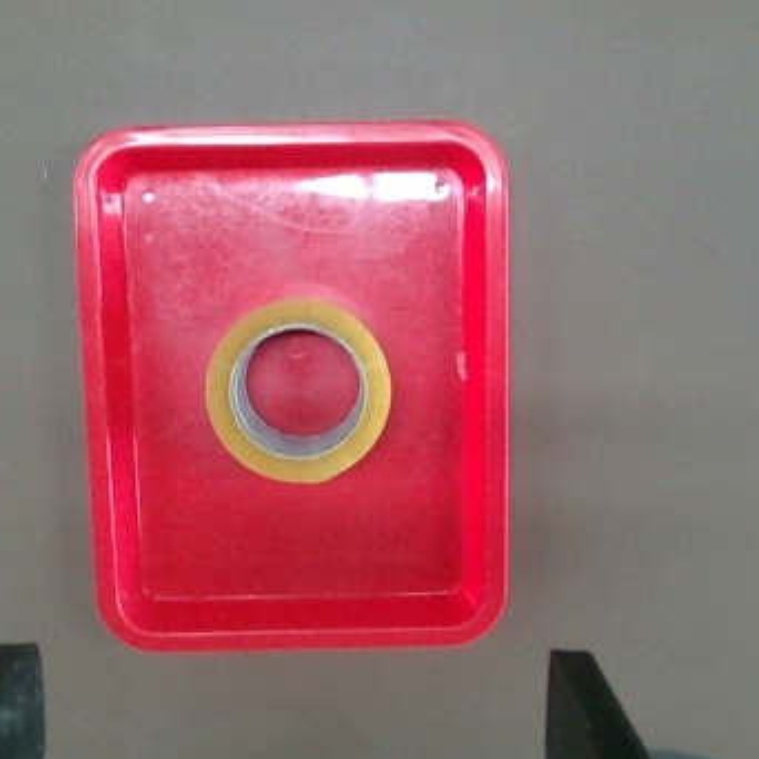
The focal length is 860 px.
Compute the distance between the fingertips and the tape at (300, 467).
36.1 centimeters, roughly.

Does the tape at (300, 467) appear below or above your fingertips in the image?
The tape at (300, 467) appears above the fingertips in the image.

